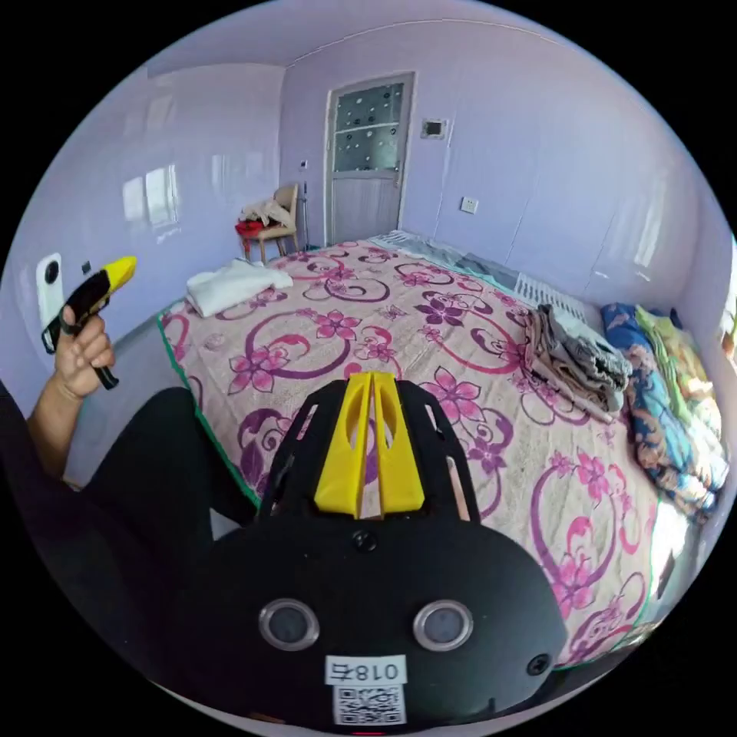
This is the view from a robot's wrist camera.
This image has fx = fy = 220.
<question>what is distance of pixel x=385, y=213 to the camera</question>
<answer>1.359m</answer>
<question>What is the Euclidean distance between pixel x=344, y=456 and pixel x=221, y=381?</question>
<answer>0.361m</answer>
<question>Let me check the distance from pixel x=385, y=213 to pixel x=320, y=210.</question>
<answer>0.670m</answer>
